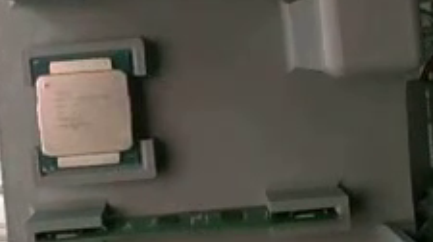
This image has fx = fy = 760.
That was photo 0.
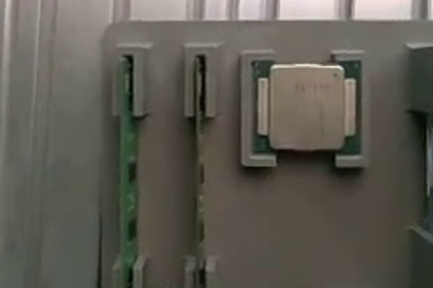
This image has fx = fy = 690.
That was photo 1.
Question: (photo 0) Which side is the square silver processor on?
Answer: Left

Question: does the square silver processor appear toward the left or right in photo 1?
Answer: Right

